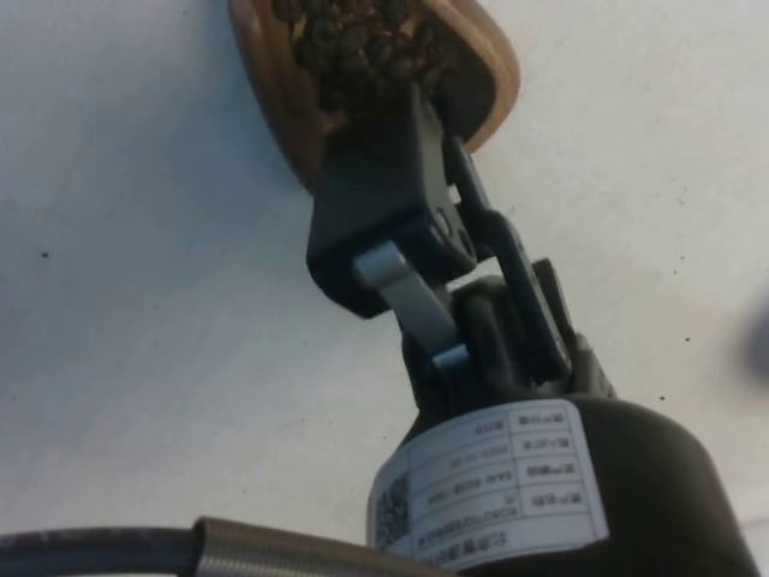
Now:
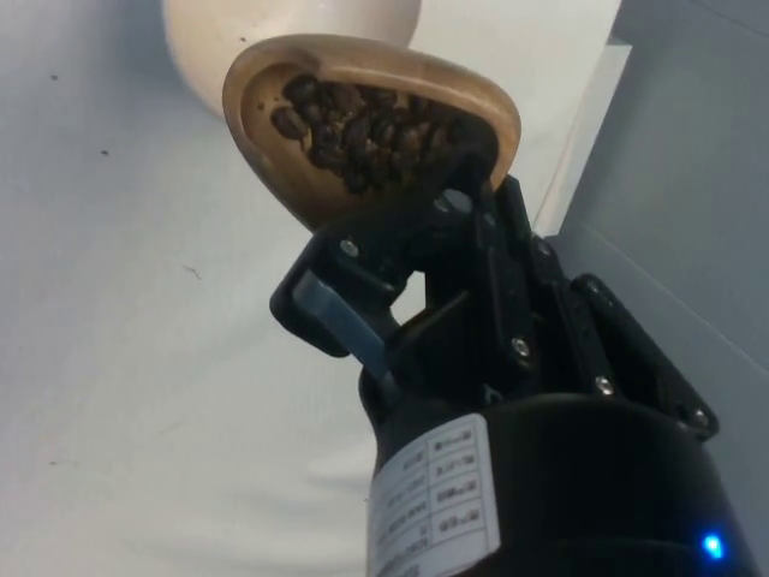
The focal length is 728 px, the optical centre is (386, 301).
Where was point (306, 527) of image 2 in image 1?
out of view
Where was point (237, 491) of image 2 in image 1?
out of view
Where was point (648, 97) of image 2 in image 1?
out of view
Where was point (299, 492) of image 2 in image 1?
out of view
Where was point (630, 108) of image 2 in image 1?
out of view
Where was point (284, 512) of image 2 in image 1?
out of view
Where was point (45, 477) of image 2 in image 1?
out of view
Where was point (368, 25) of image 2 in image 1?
out of view
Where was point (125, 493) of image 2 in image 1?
out of view
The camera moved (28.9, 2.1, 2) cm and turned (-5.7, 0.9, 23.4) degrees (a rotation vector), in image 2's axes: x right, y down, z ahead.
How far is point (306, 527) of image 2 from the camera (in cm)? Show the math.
In image 1: out of view, so can't triangulate
Depth by eye ≈ 67.5 cm
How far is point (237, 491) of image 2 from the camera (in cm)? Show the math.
In image 1: out of view, so can't triangulate
Depth by eye ≈ 59.2 cm
